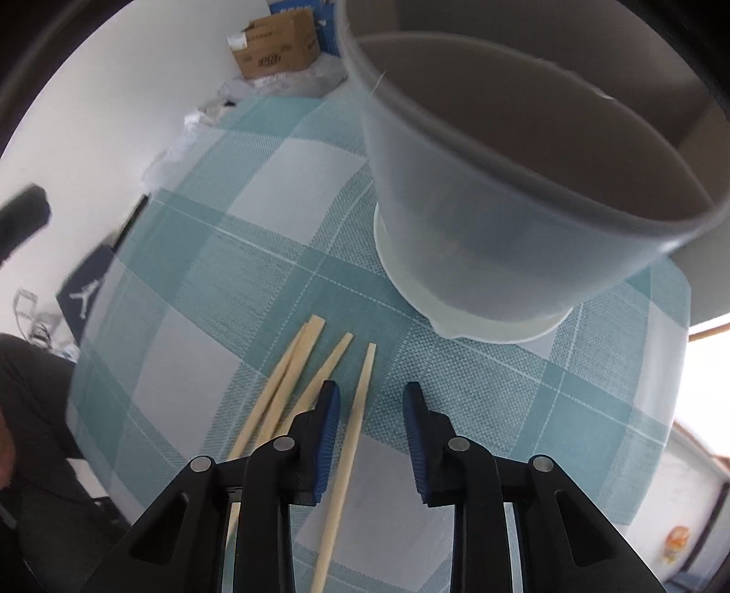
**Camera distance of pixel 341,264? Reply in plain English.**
Pixel 341,264 sits 14.4 centimetres from the camera.

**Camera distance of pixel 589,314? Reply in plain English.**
Pixel 589,314 sits 12.7 centimetres from the camera.

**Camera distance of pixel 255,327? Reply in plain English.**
Pixel 255,327 sits 14.0 centimetres from the camera.

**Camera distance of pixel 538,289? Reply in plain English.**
Pixel 538,289 sits 6.6 centimetres from the camera.

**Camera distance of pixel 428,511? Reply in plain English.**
Pixel 428,511 sits 11.0 centimetres from the camera.

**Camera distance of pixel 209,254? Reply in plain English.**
Pixel 209,254 sits 15.3 centimetres from the camera.

